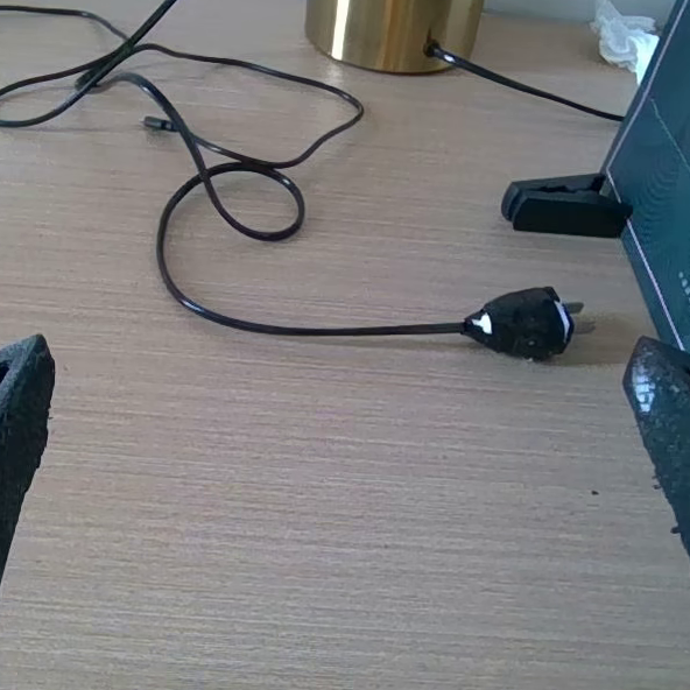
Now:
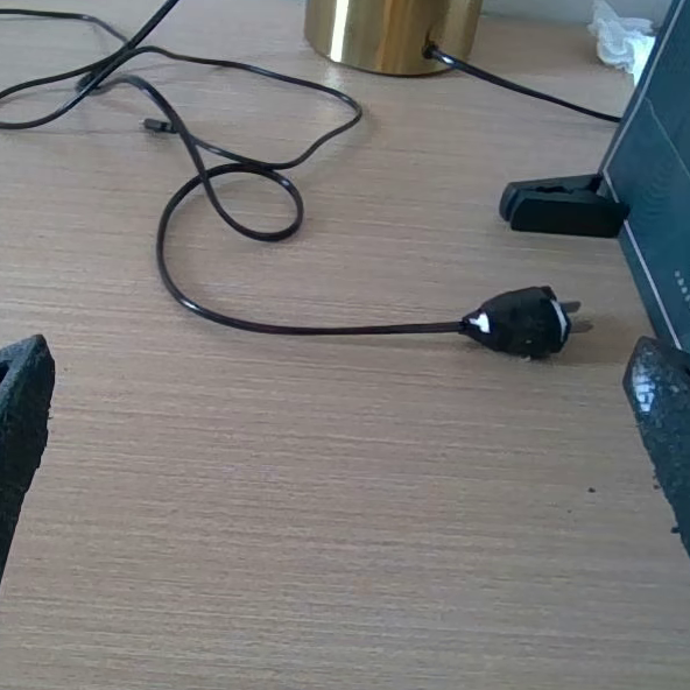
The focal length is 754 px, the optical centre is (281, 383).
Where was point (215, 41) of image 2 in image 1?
[215, 39]
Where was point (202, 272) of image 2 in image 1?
[202, 271]
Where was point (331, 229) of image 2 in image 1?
[333, 228]
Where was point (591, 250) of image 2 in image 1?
[594, 250]
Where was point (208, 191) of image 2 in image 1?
[208, 190]
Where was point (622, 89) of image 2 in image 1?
[625, 87]
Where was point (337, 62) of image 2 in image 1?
[338, 60]
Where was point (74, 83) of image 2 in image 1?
[73, 81]
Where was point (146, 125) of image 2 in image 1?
[146, 123]
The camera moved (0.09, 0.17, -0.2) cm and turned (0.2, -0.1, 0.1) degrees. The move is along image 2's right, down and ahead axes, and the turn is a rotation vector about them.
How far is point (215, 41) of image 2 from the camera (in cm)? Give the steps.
In image 1: (215, 39)
Lens distortion: small
With the camera's turn undone = (215, 39) rotated by (-0.2, 0.1, -0.1) degrees = (216, 42)
Parallax in x = 216 − 215 = 1 px, too small to triangulate
Depth ≈ 50.9 cm
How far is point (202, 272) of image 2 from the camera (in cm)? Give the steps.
In image 1: (202, 271)
Lens distortion: small
With the camera's turn undone = (202, 271) rotated by (-0.2, 0.1, -0.1) degrees = (203, 274)
Parallax in y = 274 − 272 = 2 px, too small to triangulate
Depth ≈ 35.3 cm
